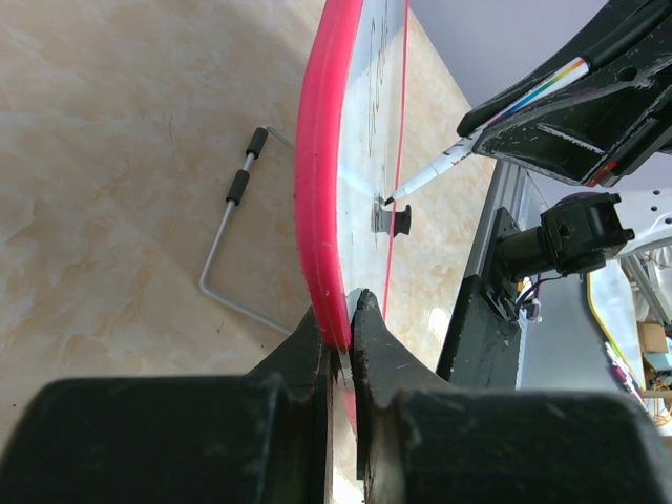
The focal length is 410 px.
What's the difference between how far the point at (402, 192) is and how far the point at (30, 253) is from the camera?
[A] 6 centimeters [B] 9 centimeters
A
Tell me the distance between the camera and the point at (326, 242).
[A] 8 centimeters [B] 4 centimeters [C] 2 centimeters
A
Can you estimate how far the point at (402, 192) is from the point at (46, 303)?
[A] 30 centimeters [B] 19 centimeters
B
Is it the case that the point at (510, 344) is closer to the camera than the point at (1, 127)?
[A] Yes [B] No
B
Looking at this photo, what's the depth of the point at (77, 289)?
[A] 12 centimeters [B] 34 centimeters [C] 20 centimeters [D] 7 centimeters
C
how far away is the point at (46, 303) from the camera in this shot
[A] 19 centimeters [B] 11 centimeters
A
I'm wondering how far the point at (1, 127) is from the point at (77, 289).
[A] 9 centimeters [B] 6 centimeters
A
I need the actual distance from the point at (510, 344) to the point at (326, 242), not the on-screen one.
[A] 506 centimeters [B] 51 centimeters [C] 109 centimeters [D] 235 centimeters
B
